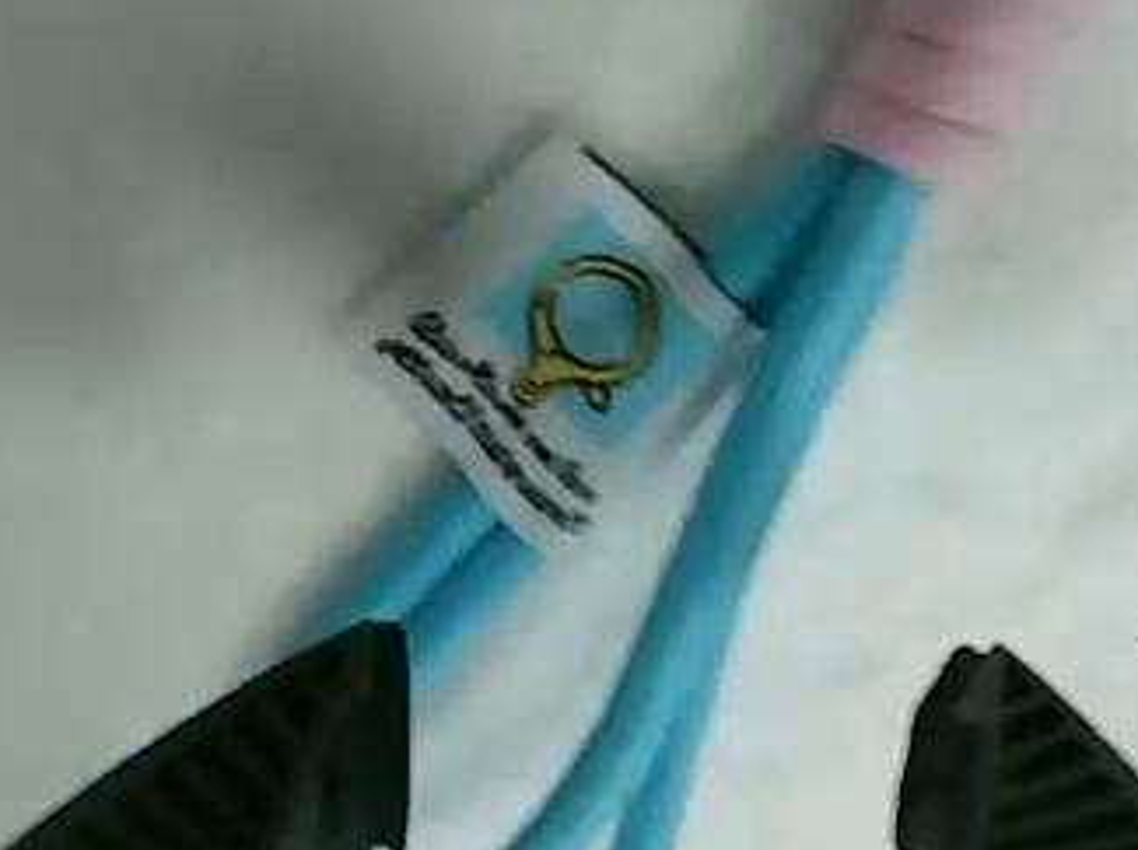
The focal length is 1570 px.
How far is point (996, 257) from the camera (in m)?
0.15
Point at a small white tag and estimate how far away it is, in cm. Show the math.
Position in the image: (558, 341)
Edge pixels: (453, 229), (665, 457)
Size in pixels = √((665 − 453)² + (457 − 229)²) = 311 px
Actual size ≈ 3.0 cm
Distance from the camera = focal length × actual size ÷ size in pixels = 1570 × 3.0 ÷ 311 = 15.1 cm
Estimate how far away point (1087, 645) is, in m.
0.17
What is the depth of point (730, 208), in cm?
14.9
